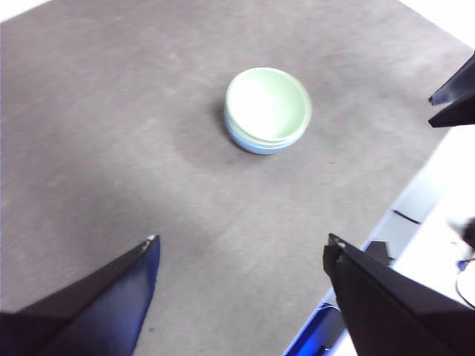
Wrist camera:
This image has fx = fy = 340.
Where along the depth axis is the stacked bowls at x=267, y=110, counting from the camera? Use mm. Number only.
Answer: 625
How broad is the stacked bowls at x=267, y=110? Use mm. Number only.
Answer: 152
